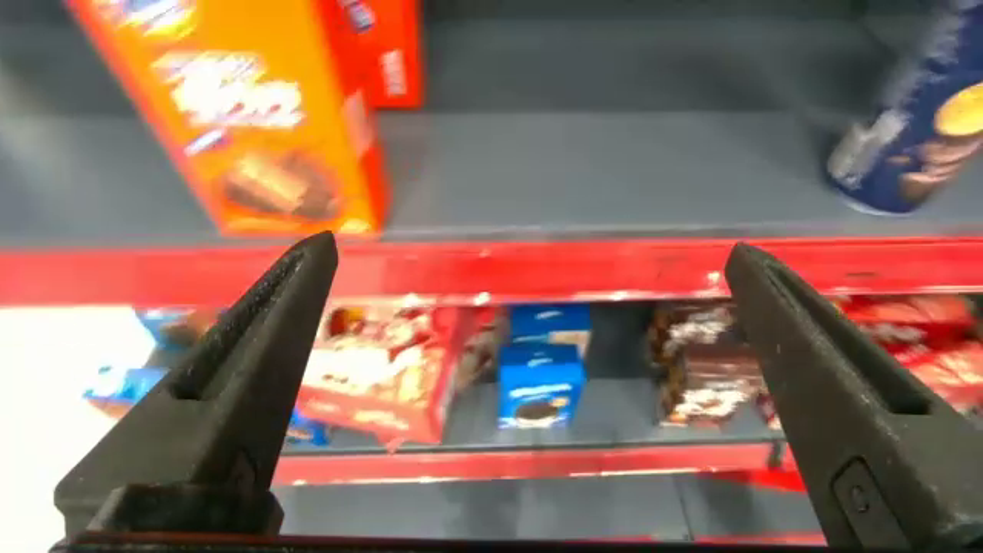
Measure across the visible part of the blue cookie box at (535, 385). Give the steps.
Physical span ≈ 9.5 cm
Edges: (499, 385), (582, 385)
Span in pixels = 582 - 499 = 83 px
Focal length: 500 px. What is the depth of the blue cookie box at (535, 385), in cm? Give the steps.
Distance from the camera = focal length × physical span / span in pixels = 500 × 9.5 / 83 = 57.2 cm
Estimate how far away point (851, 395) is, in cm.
8.1
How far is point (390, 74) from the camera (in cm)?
37.6
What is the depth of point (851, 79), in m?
0.432
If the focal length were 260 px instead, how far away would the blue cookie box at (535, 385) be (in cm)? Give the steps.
Distance from the camera = focal length × physical span / span in pixels = 260 × 9.5 / 83 = 29.8 cm
